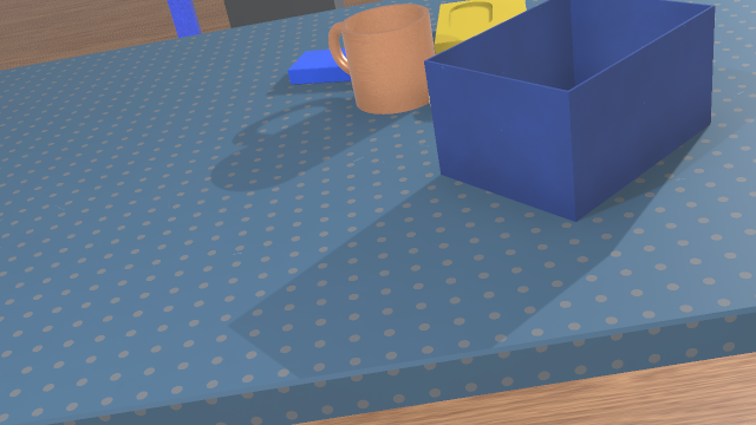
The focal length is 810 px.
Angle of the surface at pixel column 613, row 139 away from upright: 0 degrees
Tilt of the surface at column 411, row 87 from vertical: 1 degree
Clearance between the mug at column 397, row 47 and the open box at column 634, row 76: 9.9 cm
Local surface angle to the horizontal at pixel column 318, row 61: 1 degree
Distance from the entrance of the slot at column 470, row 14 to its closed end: 0.3 cm
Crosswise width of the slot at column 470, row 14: 4.3 cm
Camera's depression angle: 30 degrees
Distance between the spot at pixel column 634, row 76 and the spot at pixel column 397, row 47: 22.0 cm
